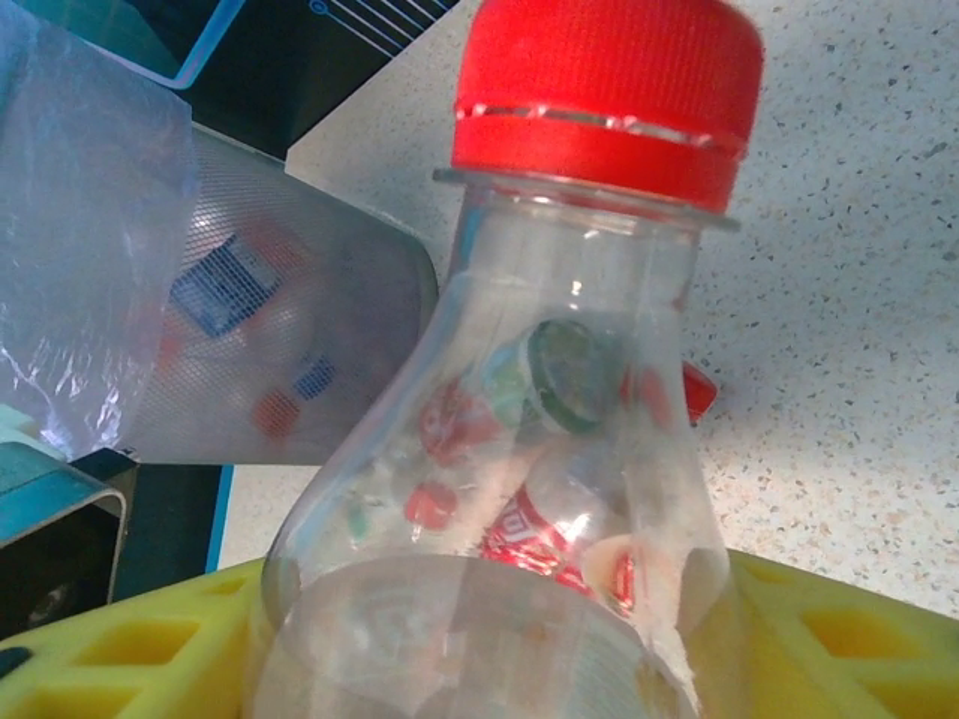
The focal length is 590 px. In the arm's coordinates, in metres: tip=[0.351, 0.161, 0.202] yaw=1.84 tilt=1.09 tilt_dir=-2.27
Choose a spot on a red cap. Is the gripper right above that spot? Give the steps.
Red cap: pixel (607, 90)
Spot straight below the gripper: (871, 578)
Offset right in the image ≈ 0.048 m (as if seen from straight overhead; perspective puts the point's pixel left of the landing spot)
Offset up in the image ≈ 0.046 m
Image right, in the arm's axes = (cos(yaw), sin(yaw)) = (cos(1.84), sin(1.84)) = (-0.266, 0.964)
Image up, in the arm's axes = (-sin(yaw), cos(yaw)) = (-0.964, -0.266)
Move = offset right × image right + offset up × image up = 0.048 × (-0.266, 0.964) + 0.046 × (-0.964, -0.266) = (-0.057, 0.034) m
New position = tip + move = (0.351, 0.161) + (-0.057, 0.034) = (0.294, 0.195) m
Length of the move = √((-0.057)² + 0.034²) = 0.066 m
Lined up (within 0.02 m)? 0.066 ≥ 0.02, so no
